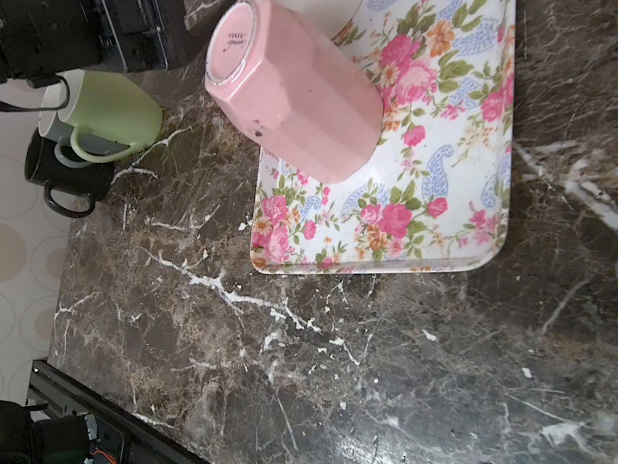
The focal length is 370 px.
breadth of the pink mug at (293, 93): 0.077 metres
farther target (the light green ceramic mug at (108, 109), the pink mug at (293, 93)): the light green ceramic mug
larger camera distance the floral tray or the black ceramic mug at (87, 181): the black ceramic mug
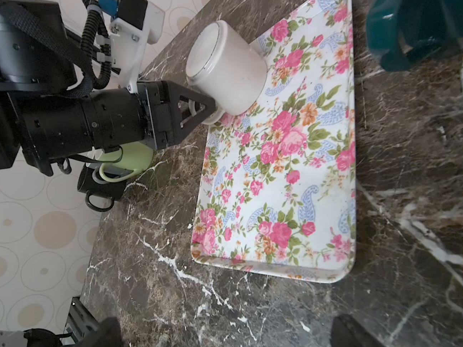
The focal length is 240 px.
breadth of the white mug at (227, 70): 0.104 metres
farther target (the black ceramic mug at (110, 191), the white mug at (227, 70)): the black ceramic mug
